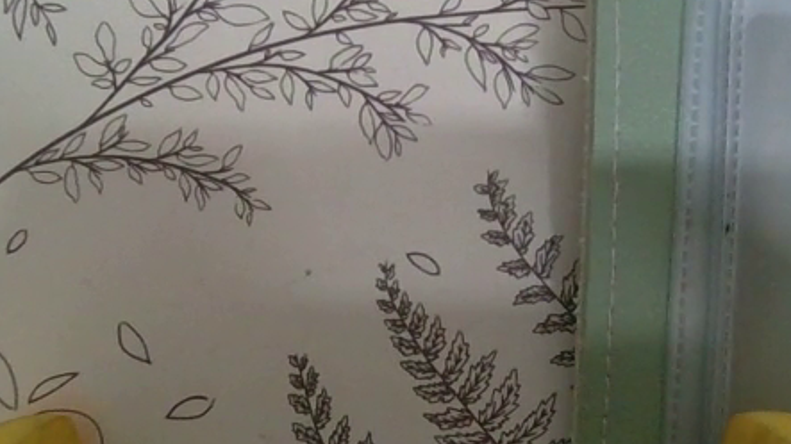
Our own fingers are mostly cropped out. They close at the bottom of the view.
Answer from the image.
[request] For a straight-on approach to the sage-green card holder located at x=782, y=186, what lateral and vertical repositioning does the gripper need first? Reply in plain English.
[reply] The offset is 47 millimeters right and 32 millimeters up.
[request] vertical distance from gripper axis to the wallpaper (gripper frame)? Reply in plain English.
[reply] Should be 46 millimeters up.
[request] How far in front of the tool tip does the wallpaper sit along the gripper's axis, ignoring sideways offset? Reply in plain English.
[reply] 30 millimeters along the approach axis.
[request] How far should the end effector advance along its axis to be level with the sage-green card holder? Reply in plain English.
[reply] Around 13 millimeters to go.
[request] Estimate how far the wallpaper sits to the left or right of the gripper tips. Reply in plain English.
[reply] I'd say 31 millimeters left.
